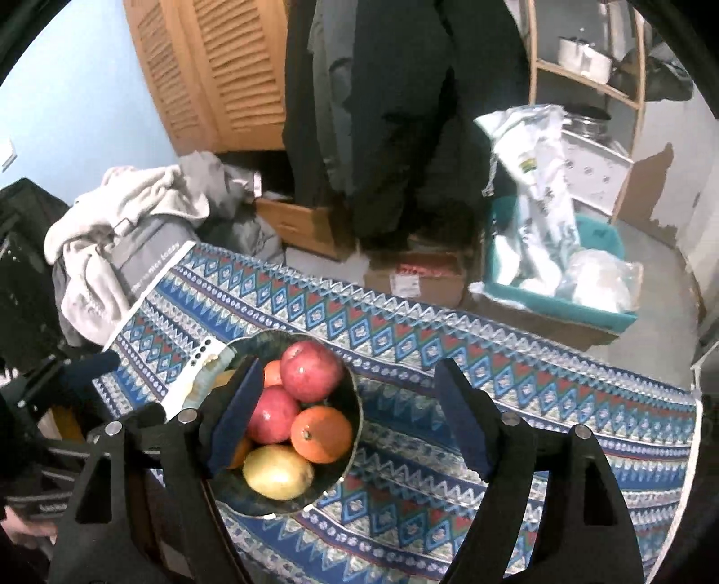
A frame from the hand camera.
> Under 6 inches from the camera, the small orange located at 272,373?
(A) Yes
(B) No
B
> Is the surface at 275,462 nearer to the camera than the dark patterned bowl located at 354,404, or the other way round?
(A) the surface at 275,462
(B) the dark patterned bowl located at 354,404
A
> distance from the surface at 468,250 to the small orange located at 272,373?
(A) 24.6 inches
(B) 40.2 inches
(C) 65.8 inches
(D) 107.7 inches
A
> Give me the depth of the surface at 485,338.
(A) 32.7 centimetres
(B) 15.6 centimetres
A
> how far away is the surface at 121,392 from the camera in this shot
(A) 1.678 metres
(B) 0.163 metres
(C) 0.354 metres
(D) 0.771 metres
C
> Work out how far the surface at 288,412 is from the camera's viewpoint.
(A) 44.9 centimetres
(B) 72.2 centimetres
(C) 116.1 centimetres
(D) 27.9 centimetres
D
